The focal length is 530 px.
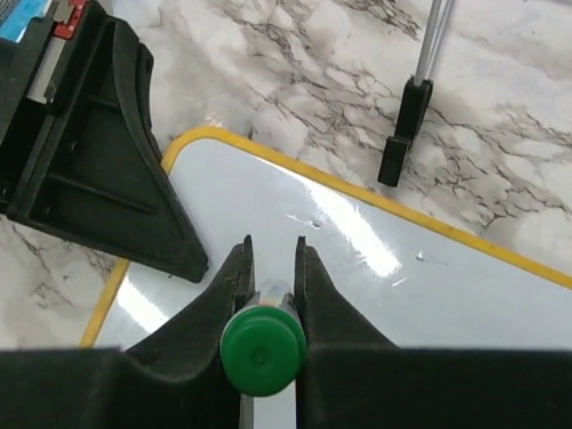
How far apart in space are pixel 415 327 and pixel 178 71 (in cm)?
25.2

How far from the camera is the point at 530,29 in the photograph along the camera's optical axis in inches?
13.77

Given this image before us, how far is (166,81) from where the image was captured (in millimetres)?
382

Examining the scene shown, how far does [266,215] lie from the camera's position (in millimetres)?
246

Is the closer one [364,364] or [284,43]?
[364,364]

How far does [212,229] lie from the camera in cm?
24.4

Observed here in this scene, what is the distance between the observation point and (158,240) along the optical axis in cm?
23.6

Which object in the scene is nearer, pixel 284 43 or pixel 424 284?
pixel 424 284

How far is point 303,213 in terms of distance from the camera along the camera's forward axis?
24.6 cm

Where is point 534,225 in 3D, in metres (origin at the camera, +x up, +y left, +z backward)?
(-0.007, -0.151, -0.315)

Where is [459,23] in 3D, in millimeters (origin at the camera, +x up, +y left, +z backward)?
(135, -122, -359)

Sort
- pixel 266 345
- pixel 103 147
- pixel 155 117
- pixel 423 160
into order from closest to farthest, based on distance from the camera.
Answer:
pixel 266 345 → pixel 103 147 → pixel 423 160 → pixel 155 117

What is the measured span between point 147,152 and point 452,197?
19.1cm

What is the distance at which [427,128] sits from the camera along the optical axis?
13.47 inches

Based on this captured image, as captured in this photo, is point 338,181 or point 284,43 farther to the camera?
point 284,43

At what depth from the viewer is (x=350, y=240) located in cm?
24.6

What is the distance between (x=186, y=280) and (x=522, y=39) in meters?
0.278

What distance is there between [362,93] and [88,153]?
19.3cm

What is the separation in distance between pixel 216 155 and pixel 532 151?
207 millimetres

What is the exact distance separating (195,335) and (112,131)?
0.568 ft

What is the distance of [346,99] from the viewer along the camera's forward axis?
35.7 cm

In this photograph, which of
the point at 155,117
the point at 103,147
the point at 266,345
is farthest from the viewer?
the point at 155,117

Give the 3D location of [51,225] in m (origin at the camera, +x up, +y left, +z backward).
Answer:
(-0.005, 0.101, -0.228)
